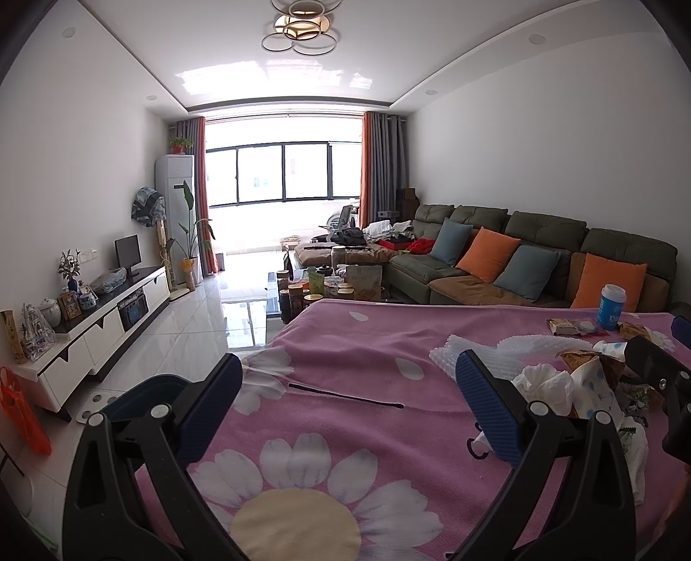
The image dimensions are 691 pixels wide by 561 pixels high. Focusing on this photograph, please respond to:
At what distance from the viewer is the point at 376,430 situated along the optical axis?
0.652ft

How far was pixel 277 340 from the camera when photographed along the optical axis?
0.338m

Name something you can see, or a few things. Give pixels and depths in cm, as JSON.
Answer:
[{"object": "dark rounded container", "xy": [143, 391], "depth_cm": 27.5}, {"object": "pink cloth", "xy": [354, 345], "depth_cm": 32.5}]

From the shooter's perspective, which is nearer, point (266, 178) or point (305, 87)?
point (305, 87)

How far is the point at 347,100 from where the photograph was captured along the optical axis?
293.8 centimetres

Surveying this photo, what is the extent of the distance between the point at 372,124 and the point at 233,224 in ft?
9.649

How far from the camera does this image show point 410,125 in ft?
10.993

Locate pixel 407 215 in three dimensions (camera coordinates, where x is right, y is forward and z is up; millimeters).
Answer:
(745, 3392, 817)

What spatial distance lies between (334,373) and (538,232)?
1757mm

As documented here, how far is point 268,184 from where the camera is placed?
4537 millimetres

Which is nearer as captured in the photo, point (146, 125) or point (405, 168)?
point (146, 125)

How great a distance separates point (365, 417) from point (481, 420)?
16.0 cm

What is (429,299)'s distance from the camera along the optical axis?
177.7 cm

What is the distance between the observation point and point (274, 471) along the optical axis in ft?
0.505

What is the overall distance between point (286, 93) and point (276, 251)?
2.686 m

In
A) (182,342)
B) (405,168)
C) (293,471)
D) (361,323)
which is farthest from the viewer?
(405,168)

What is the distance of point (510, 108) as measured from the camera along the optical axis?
162.0 centimetres

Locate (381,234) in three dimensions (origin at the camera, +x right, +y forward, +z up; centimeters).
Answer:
(34.7, 294.0, 48.5)
